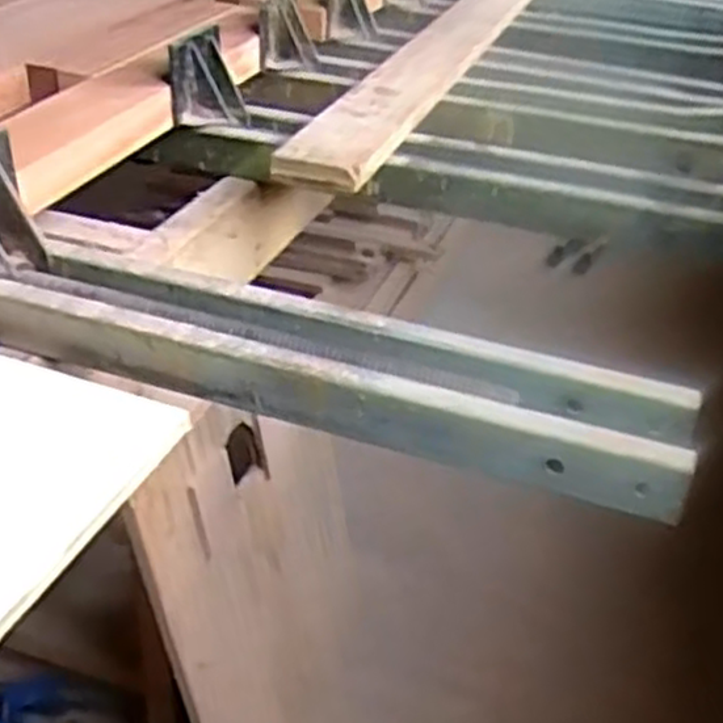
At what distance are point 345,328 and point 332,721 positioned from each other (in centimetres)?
81.5

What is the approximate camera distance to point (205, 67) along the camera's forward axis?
1.071 metres

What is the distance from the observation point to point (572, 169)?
3.207ft

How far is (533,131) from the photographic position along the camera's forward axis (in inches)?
44.88

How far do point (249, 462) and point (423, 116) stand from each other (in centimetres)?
46.1

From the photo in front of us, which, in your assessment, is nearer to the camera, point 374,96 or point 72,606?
point 374,96

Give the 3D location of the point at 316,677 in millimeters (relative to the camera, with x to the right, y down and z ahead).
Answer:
(-64, 454, 1344)

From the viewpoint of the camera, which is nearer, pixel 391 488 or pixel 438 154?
pixel 438 154

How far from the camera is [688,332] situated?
2.716 m

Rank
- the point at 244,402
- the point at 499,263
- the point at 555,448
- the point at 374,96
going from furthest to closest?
1. the point at 499,263
2. the point at 374,96
3. the point at 244,402
4. the point at 555,448

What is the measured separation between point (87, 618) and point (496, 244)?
1.398 metres

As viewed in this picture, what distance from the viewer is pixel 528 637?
1.512m

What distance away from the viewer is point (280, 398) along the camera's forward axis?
26.84 inches

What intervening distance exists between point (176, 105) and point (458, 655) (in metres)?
0.926

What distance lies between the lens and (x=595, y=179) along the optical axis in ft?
3.153

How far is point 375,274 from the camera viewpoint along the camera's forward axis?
1.973 metres

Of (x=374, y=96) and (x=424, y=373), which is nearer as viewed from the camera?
(x=424, y=373)

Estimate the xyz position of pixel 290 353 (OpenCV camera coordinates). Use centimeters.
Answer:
(-5.2, -0.6, 68.4)

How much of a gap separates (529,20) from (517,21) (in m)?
0.030

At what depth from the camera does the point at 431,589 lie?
155.9cm

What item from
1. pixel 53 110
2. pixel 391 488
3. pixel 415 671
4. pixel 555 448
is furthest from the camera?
pixel 391 488

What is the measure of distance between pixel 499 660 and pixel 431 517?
298 millimetres

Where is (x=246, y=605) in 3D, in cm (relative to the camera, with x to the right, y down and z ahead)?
(-14.3, 30.2, 116.1)
